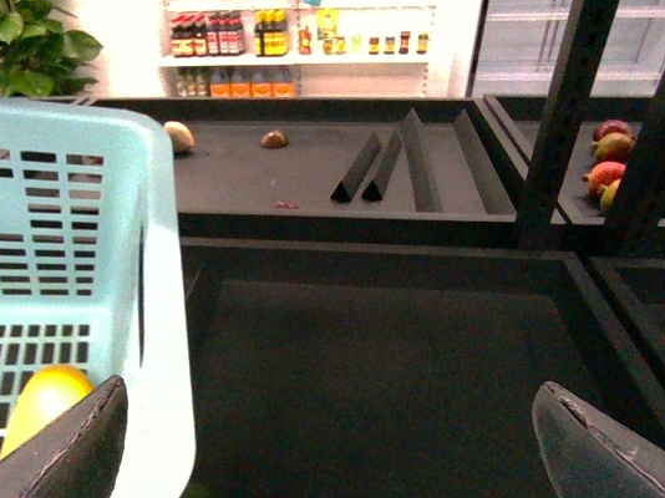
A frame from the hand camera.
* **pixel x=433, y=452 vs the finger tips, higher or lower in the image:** Lower.
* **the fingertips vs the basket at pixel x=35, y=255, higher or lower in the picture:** Lower.
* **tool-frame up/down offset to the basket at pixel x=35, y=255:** Down: 10 centimeters.
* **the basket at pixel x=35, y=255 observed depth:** 38 centimeters.
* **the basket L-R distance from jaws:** Left: 20 centimeters.
